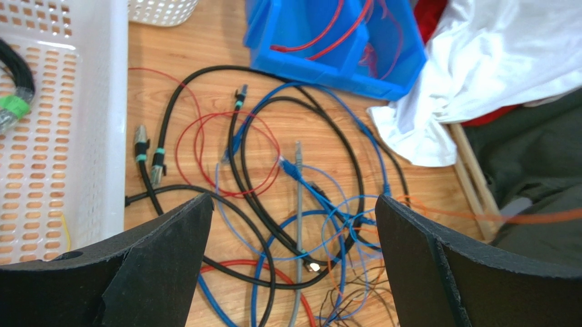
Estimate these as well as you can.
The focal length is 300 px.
How far to go forward till I'm level with the white basket located at (63, 146)? Use inches. Roughly is fine. Answer in JSON.
=> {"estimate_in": 5}
Would a move to the left bring the gripper in line with the white basket located at (63, 146)? Answer in JSON.
=> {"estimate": true}
